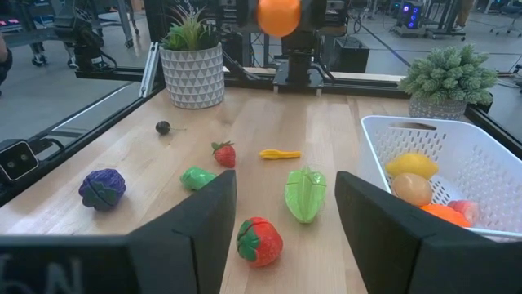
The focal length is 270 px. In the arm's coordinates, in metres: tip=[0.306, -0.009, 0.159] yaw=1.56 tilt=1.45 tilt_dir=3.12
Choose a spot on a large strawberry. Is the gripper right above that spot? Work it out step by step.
Large strawberry: at (258, 241)
Going straight down, the gripper lands: below the picture
Gap right in the picture ≈ -0.009 m
Gap up in the picture ≈ 0.091 m
Picture right, in the arm's axes = (cos(yaw), sin(yaw)) = (cos(1.56), sin(1.56)) = (0.011, 1.000)
Picture up, in the arm's axes = (-sin(yaw), cos(yaw)) = (-1.000, 0.011)
Move = gap right · picture right + gap up · picture up = -0.009 · (0.011, 1.000) + 0.091 · (-1.000, 0.011) = (-0.091, -0.008) m
Goal = tip + move = (0.306, -0.009) + (-0.091, -0.008) = (0.215, -0.017) m
Length of the move = √((-0.091)² + (-0.008)²) = 0.091 m
Lined up (within 0.02 m)? 0.091 ≥ 0.02, so no
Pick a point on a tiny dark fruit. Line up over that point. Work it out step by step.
Tiny dark fruit: at (161, 126)
Going straight down, the gripper lands: below the picture
Gap right in the picture ≈ -0.185 m
Gap up in the picture ≈ 0.354 m
Picture right, in the arm's axes = (cos(yaw), sin(yaw)) = (cos(1.56), sin(1.56)) = (0.011, 1.000)
Picture up, in the arm's axes = (-sin(yaw), cos(yaw)) = (-1.000, 0.011)
Move = gap right · picture right + gap up · picture up = -0.185 · (0.011, 1.000) + 0.354 · (-1.000, 0.011) = (-0.356, -0.181) m
Goal = tip + move = (0.306, -0.009) + (-0.356, -0.181) = (-0.050, -0.190) m
Length of the move = √((-0.356)² + (-0.181)²) = 0.399 m
Lined up before the move (within 0.02 m)? 0.399 ≥ 0.02, so no
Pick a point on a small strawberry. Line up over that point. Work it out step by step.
Small strawberry: at (223, 152)
Going straight down, the gripper lands: below the picture
Gap right in the picture ≈ -0.061 m
Gap up in the picture ≈ 0.260 m
Picture right, in the arm's axes = (cos(yaw), sin(yaw)) = (cos(1.56), sin(1.56)) = (0.011, 1.000)
Picture up, in the arm's axes = (-sin(yaw), cos(yaw)) = (-1.000, 0.011)
Move = gap right · picture right + gap up · picture up = -0.061 · (0.011, 1.000) + 0.260 · (-1.000, 0.011) = (-0.261, -0.058) m
Goal = tip + move = (0.306, -0.009) + (-0.261, -0.058) = (0.045, -0.067) m
Length of the move = √((-0.261)² + (-0.058)²) = 0.267 m
Lined up before the move (within 0.02 m)? 0.267 ≥ 0.02, so no
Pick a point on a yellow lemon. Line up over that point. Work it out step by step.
Yellow lemon: at (412, 162)
Going straight down, the gripper lands: below the picture
Gap right in the picture ≈ 0.195 m
Gap up in the picture ≈ 0.211 m
Picture right, in the arm's axes = (cos(yaw), sin(yaw)) = (cos(1.56), sin(1.56)) = (0.011, 1.000)
Picture up, in the arm's axes = (-sin(yaw), cos(yaw)) = (-1.000, 0.011)
Move = gap right · picture right + gap up · picture up = 0.195 · (0.011, 1.000) + 0.211 · (-1.000, 0.011) = (-0.209, 0.197) m
Goal = tip + move = (0.306, -0.009) + (-0.209, 0.197) = (0.097, 0.188) m
Length of the move = √((-0.209)² + 0.197²) = 0.287 m
Lined up before the move (within 0.02 m)? 0.287 ≥ 0.02, so no
